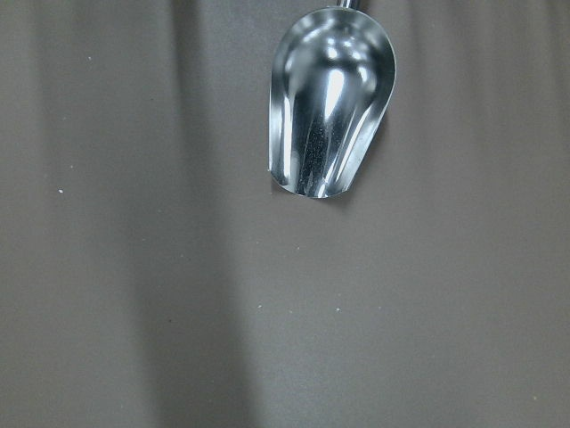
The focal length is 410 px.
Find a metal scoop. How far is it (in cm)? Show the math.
Position in the image: (333, 75)
Edge pixels: (271, 95), (387, 102)
Apparent size = √((387 − 271)² + (102 − 95)²) = 116 px
Actual size ≈ 9.4 cm
Distance = focal length × actual size ÷ apparent size = 410 × 9.4 ÷ 116 = 33.2 cm
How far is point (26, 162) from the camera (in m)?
0.356
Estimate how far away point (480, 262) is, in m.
0.354
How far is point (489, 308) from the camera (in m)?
0.355
